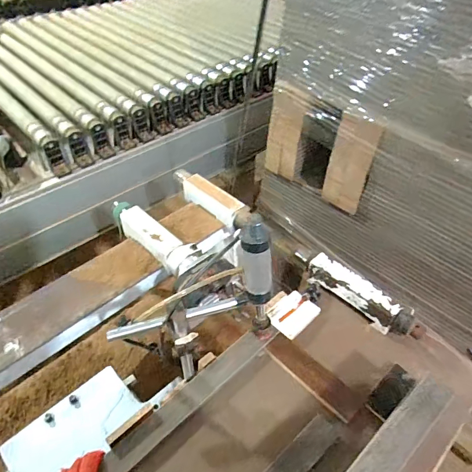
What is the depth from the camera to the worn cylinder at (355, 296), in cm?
81.1
